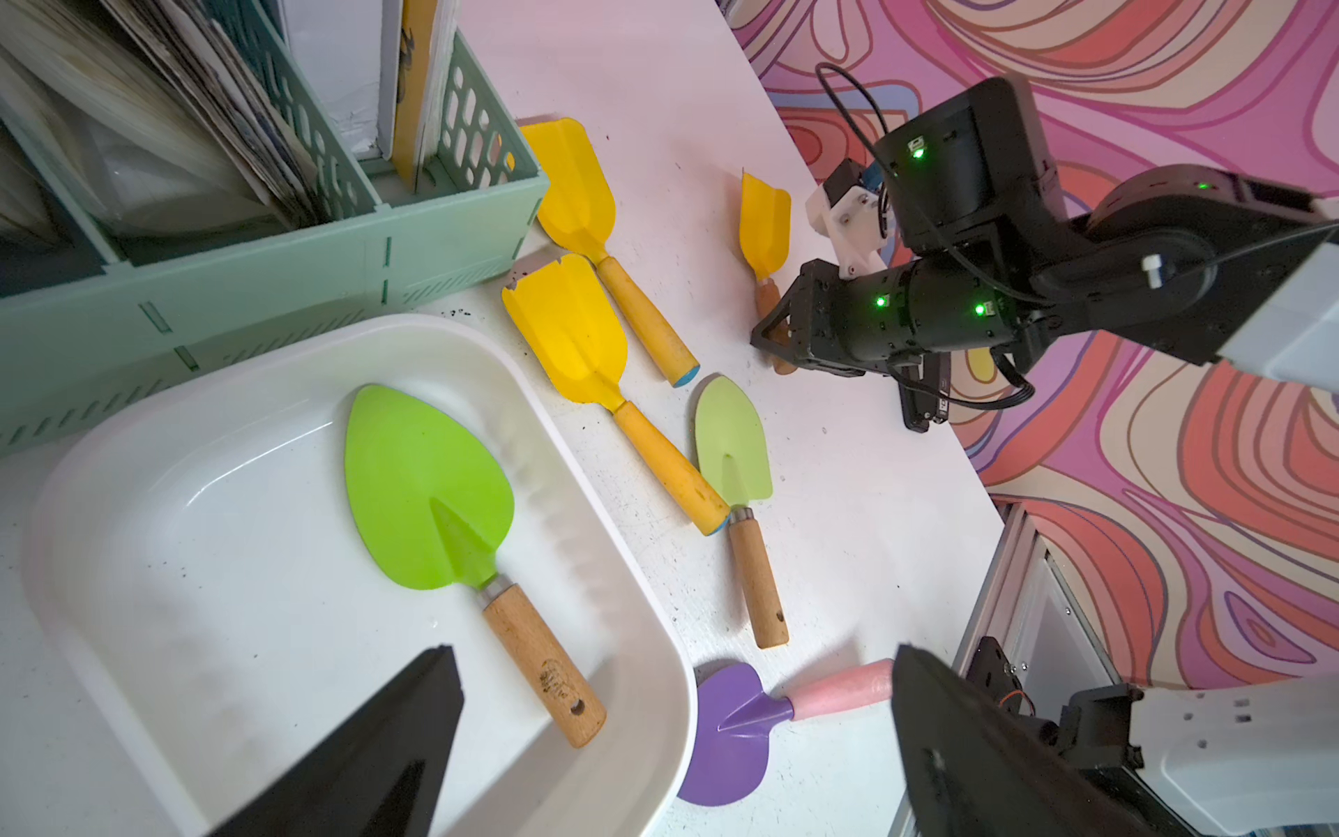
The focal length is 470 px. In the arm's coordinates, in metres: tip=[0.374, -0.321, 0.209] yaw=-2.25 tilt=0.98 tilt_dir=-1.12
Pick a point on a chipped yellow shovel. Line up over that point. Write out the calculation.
Chipped yellow shovel: pixel (560, 309)
Spot straight below the gripper: (479, 637)
Error right in the image ~ 0.022 m
Error up in the image ~ 0.189 m
Image right, in the arm's axes = (cos(yaw), sin(yaw)) = (cos(-2.25), sin(-2.25)) = (-0.628, -0.778)
Image up, in the arm's axes = (-sin(yaw), cos(yaw)) = (0.778, -0.628)
Move = error right * image right + error up * image up = 0.022 * (-0.628, -0.778) + 0.189 * (0.778, -0.628) = (0.133, -0.136) m
Target = tip + move = (0.374, -0.321) + (0.133, -0.136) = (0.507, -0.457) m
Distance to move = sqrt(0.133**2 + (-0.136)**2) = 0.190 m
Lined up to begin with (within 0.02 m)? 0.190 >= 0.02, so no
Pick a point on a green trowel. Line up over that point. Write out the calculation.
Green trowel: pixel (425, 480)
Spot straight below the gripper: (479, 637)
Error right in the image ~ -0.039 m
Error up in the image ~ 0.072 m
Image right, in the arm's axes = (cos(yaw), sin(yaw)) = (cos(-2.25), sin(-2.25)) = (-0.628, -0.778)
Image up, in the arm's axes = (-sin(yaw), cos(yaw)) = (0.778, -0.628)
Move = error right * image right + error up * image up = -0.039 * (-0.628, -0.778) + 0.072 * (0.778, -0.628) = (0.081, -0.015) m
Target = tip + move = (0.374, -0.321) + (0.081, -0.015) = (0.455, -0.336) m
Distance to move = sqrt(0.081**2 + (-0.015)**2) = 0.082 m
Lined up to begin with (within 0.02 m)? 0.082 >= 0.02, so no
